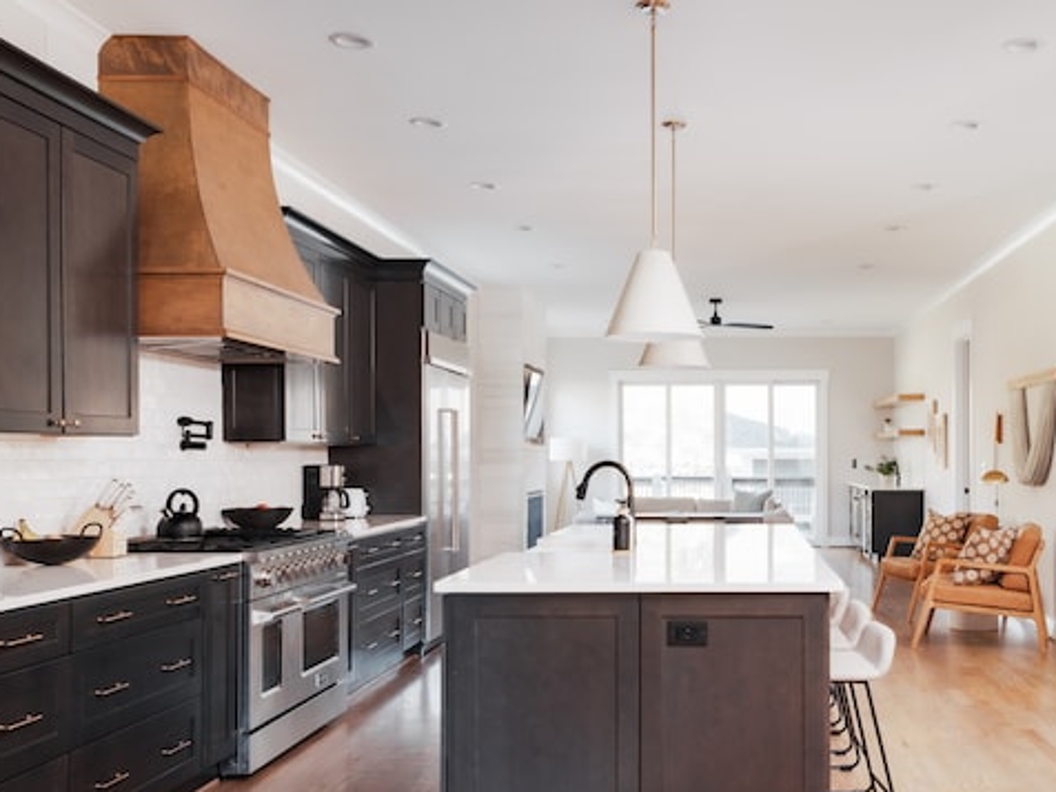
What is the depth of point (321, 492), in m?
6.211
